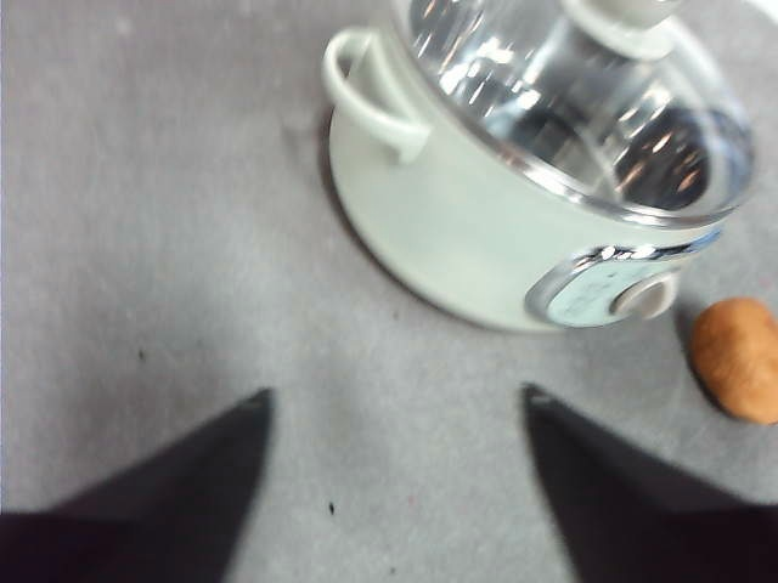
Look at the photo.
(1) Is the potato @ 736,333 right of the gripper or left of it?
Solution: right
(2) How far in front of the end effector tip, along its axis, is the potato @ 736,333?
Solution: 23.2 cm
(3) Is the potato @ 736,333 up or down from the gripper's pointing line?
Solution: down
